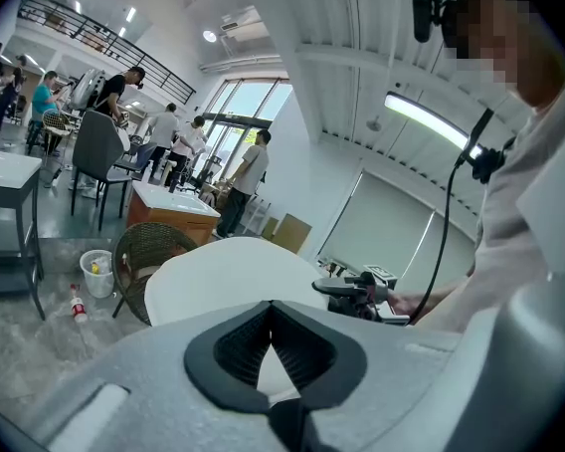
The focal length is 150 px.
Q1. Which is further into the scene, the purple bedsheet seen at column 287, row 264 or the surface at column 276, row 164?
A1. can't see any purple bedsheet

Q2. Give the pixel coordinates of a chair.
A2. column 146, row 254

